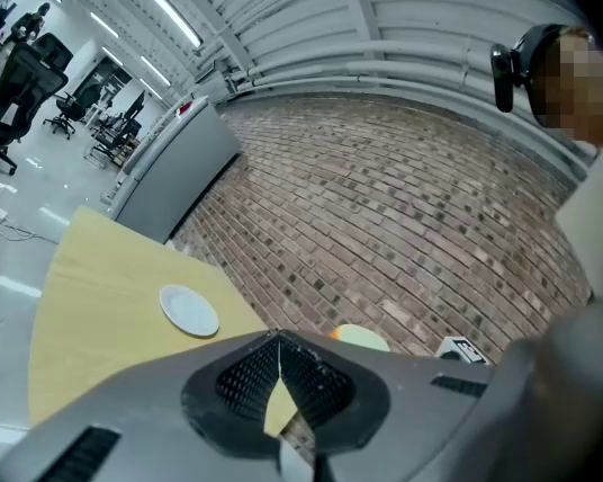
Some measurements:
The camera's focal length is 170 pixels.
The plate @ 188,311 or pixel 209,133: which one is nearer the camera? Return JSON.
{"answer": "plate @ 188,311"}
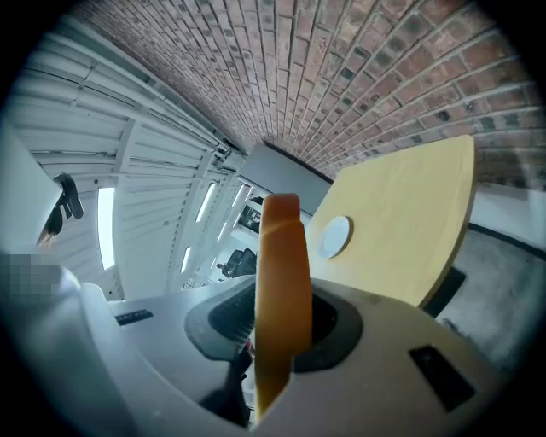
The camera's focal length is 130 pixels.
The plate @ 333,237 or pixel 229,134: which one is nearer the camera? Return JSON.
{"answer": "plate @ 333,237"}
